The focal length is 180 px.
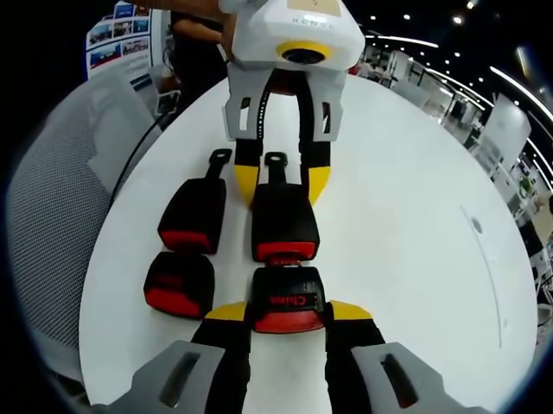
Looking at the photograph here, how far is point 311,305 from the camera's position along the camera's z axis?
0.10m

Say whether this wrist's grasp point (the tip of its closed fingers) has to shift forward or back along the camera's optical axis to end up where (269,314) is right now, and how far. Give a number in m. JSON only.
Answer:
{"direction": "back", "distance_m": 0.025}

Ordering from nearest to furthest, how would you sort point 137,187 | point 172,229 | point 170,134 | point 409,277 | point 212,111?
point 172,229 < point 409,277 < point 137,187 < point 170,134 < point 212,111

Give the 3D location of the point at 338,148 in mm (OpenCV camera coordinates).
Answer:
(90, -105, 274)

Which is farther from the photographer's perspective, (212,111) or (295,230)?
(212,111)

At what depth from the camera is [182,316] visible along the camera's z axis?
11.3 centimetres

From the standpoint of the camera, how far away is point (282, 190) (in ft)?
0.55

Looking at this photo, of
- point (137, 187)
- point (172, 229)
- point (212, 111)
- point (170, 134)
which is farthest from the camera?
point (212, 111)

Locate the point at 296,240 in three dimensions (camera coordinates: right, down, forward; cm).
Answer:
(1.1, 1.9, 13.3)

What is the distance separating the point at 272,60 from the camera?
0.09 m

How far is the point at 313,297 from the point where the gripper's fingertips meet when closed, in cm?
2.4

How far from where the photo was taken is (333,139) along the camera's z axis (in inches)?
5.78

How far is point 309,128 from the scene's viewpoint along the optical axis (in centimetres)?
14.0

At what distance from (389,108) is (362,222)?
0.64 meters

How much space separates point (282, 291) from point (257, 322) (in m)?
0.03

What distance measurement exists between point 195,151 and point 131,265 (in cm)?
18.3

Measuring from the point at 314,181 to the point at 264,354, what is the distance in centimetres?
15.1

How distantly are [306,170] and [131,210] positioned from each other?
20.7 centimetres

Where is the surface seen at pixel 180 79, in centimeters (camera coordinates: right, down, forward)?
(-60.7, -79.7, 74.3)

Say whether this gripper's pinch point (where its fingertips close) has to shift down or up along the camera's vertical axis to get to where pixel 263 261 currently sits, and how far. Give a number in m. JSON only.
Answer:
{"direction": "up", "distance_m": 0.022}

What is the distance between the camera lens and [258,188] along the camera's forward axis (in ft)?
0.55

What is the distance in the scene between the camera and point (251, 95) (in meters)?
0.11

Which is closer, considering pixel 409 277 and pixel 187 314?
pixel 187 314

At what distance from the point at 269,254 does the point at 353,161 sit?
0.656 ft

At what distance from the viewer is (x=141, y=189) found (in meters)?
0.19

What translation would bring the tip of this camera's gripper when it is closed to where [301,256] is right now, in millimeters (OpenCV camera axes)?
(12, -27, 18)

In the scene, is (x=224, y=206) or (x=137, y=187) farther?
(x=137, y=187)
